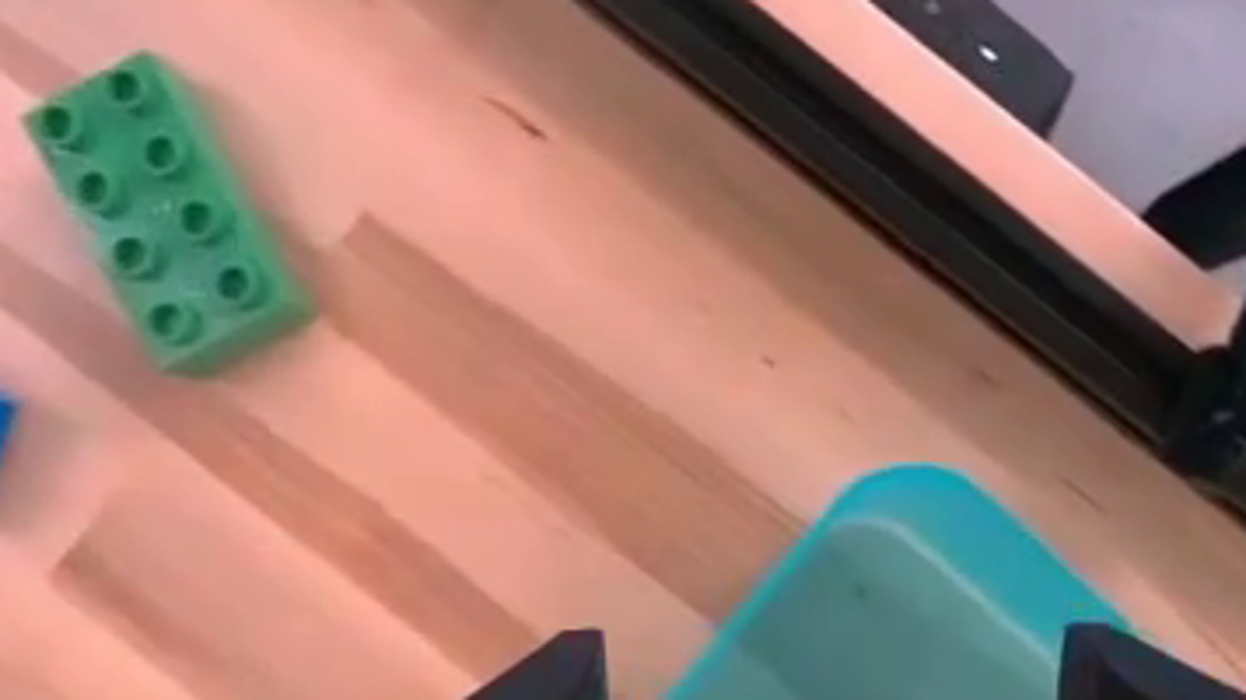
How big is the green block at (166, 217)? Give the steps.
True size ≈ 6.7 cm
Endpoints: (87, 81), (244, 350)
Apparent size = √((244 - 87)² + (350 - 81)²) = 311 px
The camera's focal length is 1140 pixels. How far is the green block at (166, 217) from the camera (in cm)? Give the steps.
Distance = focal length · true size / apparent size = 1140 · 6.7 / 311 = 24.6 cm
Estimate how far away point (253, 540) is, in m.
0.27
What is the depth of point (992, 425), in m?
0.28
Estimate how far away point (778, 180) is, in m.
0.27
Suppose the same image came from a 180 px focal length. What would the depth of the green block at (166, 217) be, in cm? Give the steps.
Distance = focal length · true size / apparent size = 180 · 6.7 / 311 = 3.9 cm
